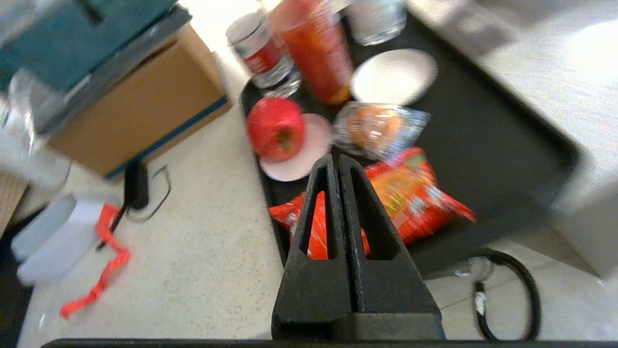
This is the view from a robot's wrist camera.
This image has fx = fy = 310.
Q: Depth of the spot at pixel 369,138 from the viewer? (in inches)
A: 14.4 in
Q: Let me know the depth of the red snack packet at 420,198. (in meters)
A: 0.304 m
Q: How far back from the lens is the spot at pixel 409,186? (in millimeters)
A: 311 mm
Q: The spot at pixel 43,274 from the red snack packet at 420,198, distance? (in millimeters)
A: 576 mm
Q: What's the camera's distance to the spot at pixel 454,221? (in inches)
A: 12.1 in
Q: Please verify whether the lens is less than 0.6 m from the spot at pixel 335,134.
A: yes
